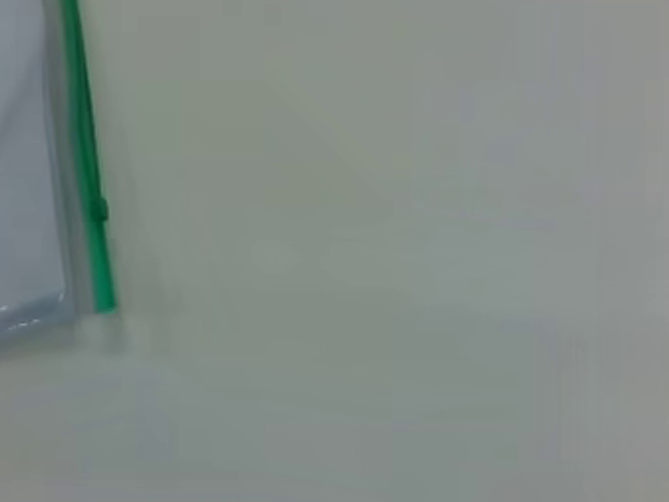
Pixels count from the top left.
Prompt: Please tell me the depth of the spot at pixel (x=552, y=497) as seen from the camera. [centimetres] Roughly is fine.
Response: It's 51 cm away.

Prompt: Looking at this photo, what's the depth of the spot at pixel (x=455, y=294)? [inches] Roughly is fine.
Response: It's about 22 in away.

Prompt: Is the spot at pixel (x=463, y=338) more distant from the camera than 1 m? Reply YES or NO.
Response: NO

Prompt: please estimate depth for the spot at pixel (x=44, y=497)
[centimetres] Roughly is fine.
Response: 49 cm.

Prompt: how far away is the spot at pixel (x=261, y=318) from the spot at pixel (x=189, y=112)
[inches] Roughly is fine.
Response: 5 in

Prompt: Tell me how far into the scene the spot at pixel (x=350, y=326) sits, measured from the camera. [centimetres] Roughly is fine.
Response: It's 55 cm away.

